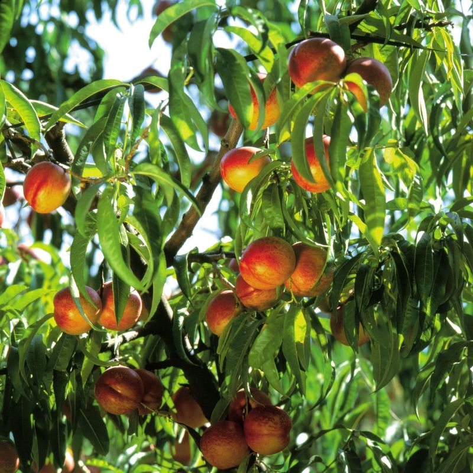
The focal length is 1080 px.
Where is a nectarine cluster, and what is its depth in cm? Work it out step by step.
Pixel: (128, 391)
Edge pixels: (95, 388), (162, 393)
Apparent size = √((162 − 95)² + (393 − 388)²) = 67 px
Physical size ≈ 9.7 cm
Distance from the camera = focal length × physical size / apparent size = 1080 × 9.7 / 67 = 156.4 cm
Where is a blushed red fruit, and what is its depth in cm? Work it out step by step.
Pixel: (316, 61)
Edge pixels: (288, 67), (344, 55)
Apparent size = √((344 − 288)² + (67 − 55)²) = 57 px
Physical size ≈ 6.4 cm
Distance from the camera = focal length × physical size / apparent size = 1080 × 6.4 / 57 = 121.3 cm
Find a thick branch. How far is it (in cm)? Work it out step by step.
Pixel: (202, 194)
Edge pixels: (168, 264), (239, 121)
Apparent size = √((239 − 168)² + (264 − 121)²) = 160 px
Physical size ≈ 22.0 cm
Distance from the camera = focal length × physical size / apparent size = 1080 × 22.0 / 160 = 148.5 cm
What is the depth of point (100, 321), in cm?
145.4
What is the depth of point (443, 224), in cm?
143.1
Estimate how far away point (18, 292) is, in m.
1.671
